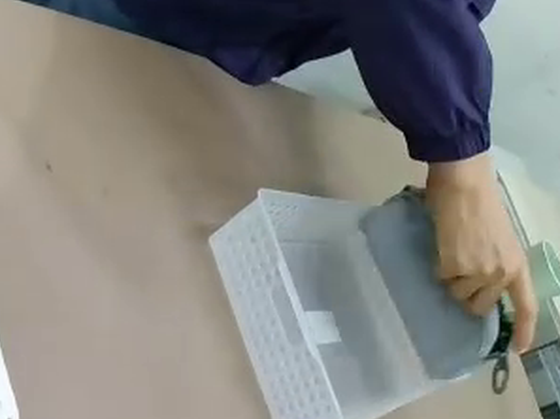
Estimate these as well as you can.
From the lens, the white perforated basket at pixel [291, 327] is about 0.552 m away.
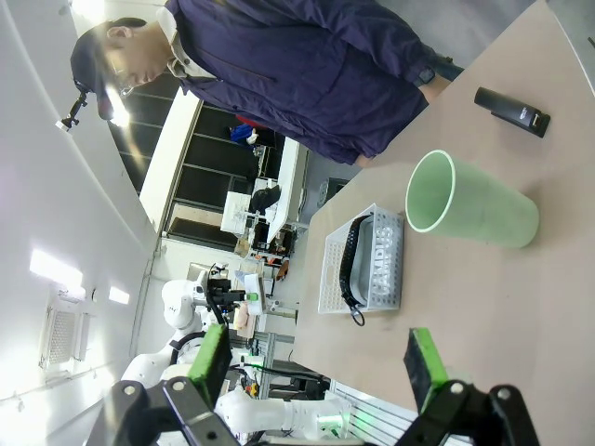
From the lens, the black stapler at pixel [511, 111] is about 0.342 m away.
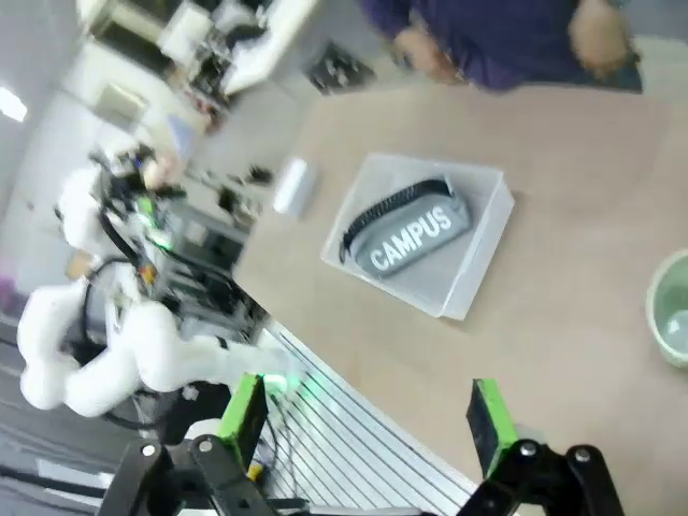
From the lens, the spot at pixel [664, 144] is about 0.339 m away.
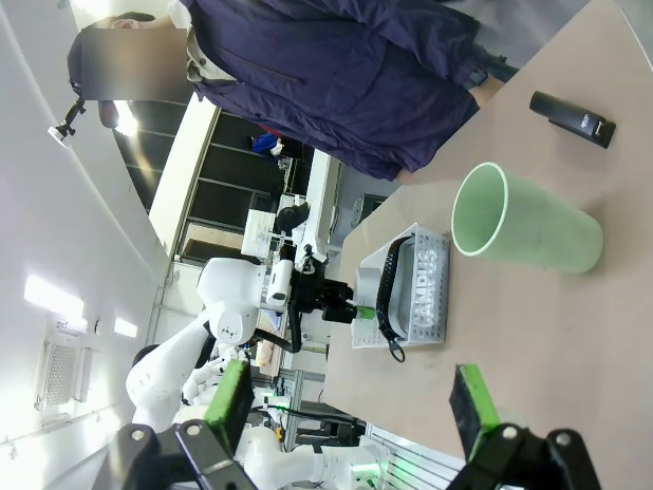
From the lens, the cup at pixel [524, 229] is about 0.287 m away.
